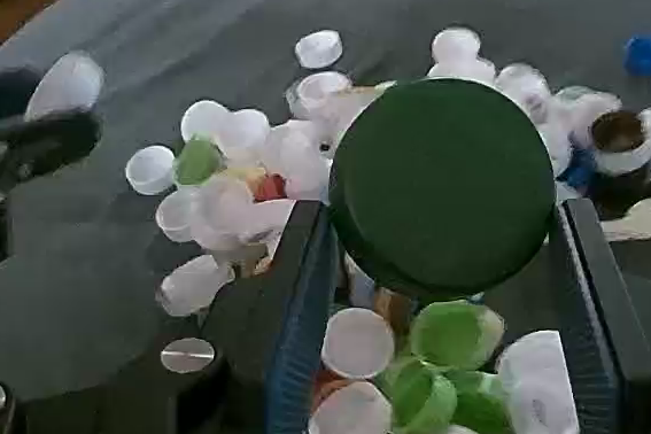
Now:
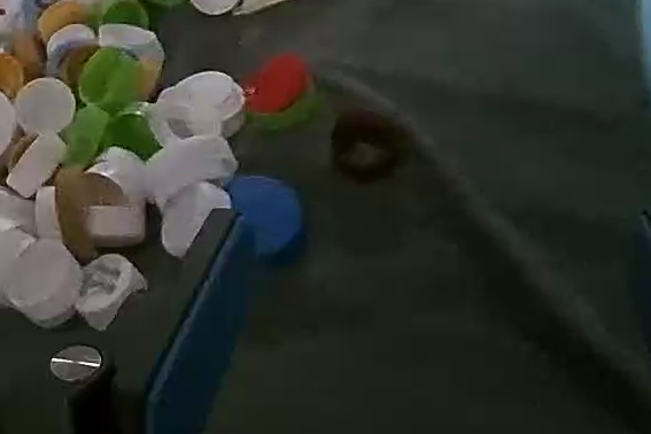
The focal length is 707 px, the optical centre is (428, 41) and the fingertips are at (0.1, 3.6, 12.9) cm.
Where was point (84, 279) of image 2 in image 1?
out of view
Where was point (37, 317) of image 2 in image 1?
out of view
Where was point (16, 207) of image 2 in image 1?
out of view
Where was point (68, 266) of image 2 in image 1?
out of view
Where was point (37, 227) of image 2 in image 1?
out of view
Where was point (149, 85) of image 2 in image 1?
[488, 348]
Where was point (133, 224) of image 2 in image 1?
out of view
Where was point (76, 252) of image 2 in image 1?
out of view
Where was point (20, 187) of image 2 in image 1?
out of view
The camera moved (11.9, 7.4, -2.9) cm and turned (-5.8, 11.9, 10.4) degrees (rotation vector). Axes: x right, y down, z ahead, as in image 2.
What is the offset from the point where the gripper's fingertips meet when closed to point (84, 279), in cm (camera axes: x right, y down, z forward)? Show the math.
In image 1: out of view, so can't triangulate
Depth ≈ 24.1 cm
Right of the camera ≈ -13.4 cm
Down from the camera ≈ 9.3 cm
From the fingertips = (right, down, depth) - fingertips = (-13.4, 9.3, 24.1) - (0.1, 3.6, 12.9) = (-13.5, 5.7, 11.2) cm
If I closed now, would that point be between the fingertips? no
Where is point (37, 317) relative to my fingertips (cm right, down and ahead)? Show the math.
In image 1: out of view, so can't triangulate
Depth ≈ 22.6 cm
Right of the camera ≈ -15.0 cm
Down from the camera ≈ 10.6 cm
From the fingertips = (right, down, depth) - fingertips = (-15.0, 10.6, 22.6) - (0.1, 3.6, 12.9) = (-15.1, 7.0, 9.7) cm
If I closed now, would that point be between the fingertips? no
